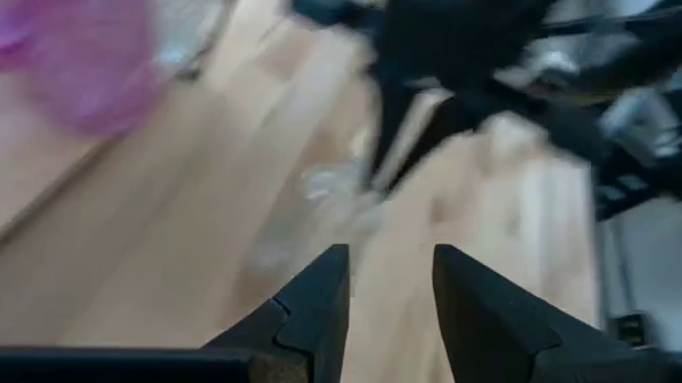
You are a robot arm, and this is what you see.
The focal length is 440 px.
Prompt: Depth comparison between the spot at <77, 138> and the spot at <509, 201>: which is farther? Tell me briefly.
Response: The spot at <509, 201> is farther.

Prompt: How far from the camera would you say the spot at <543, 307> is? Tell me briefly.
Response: It's about 7.1 cm away.

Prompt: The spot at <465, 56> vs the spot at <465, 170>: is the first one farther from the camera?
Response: No.

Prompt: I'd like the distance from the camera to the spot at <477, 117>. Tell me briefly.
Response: Roughly 21.9 cm from the viewpoint.

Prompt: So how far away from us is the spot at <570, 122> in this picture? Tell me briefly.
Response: Somewhere near 19.7 cm.

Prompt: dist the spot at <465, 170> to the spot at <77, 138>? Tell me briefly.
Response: About 39.0 cm, straight-line.

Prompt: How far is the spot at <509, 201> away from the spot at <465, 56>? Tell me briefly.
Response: That's roughly 38.7 cm.

